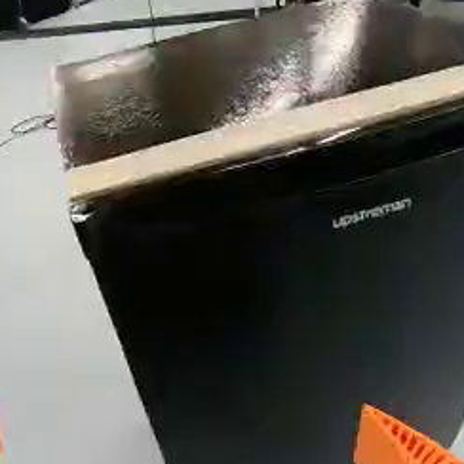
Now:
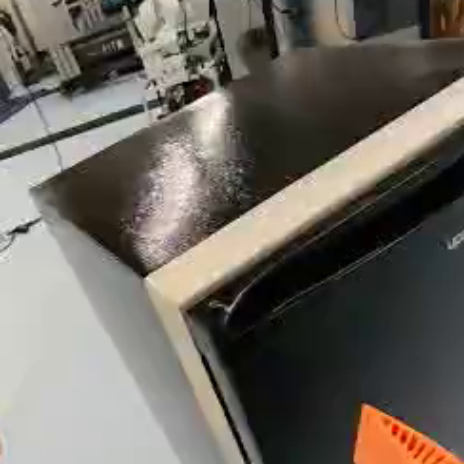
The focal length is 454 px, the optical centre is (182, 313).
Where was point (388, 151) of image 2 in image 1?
[319, 120]
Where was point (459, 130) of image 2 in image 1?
[390, 119]
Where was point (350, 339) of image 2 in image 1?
[219, 273]
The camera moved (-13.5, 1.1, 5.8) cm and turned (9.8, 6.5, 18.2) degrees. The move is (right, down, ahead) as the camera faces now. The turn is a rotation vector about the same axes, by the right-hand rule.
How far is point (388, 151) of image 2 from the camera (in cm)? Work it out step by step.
In image 1: (319, 120)
Lens distortion: small
With the camera's turn undone = (319, 120) rotated by (-9.8, -6.5, -18.2) degrees = (209, 186)
Disparity in x = 209 - 388 = -179 px
Pixels from centre = 209 - 182 = 27 px
Depth = (focal length × move right - pixels from centre × move ahead) / disparity = (454 × (-13.5) - 27 × 5.8) / (-179) = (-6129 - 156.6) / (-179) = -6285.6 / (-179) = 35.1 cm
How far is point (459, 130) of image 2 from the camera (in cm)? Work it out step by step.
In image 1: (390, 119)
Lens distortion: small
With the camera's turn undone = (390, 119) rotated by (-9.8, -6.5, -18.2) degrees = (269, 168)
Disparity in x = 269 - 459 = -190 px
Pixels from centre = 269 - 182 = 87 px
Depth = (focal length × move right - pixels from centre × move ahead) / disparity = (454 × (-13.5) - 87 × 5.8) / (-190) = (-6129 - 504.6) / (-190) = -6633.6 / (-190) = 34.9 cm
